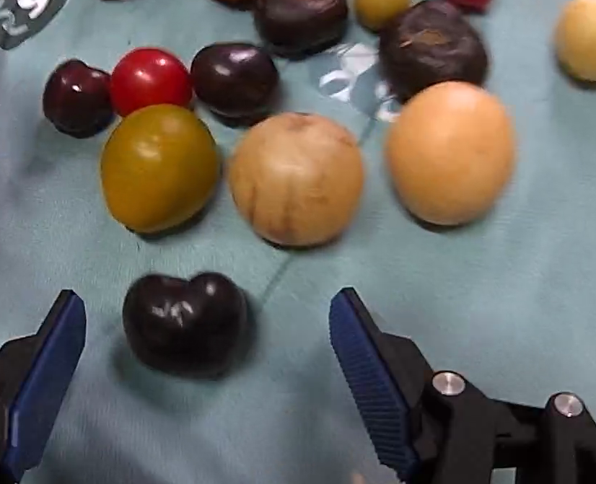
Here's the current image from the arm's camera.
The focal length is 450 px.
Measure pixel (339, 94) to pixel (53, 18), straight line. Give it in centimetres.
15.9 cm.
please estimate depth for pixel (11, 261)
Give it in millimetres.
142 mm.
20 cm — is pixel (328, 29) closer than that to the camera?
Yes.
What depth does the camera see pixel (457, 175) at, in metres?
0.124 m.
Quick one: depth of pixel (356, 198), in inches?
5.1 in.
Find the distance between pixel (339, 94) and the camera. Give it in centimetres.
16.5 cm.
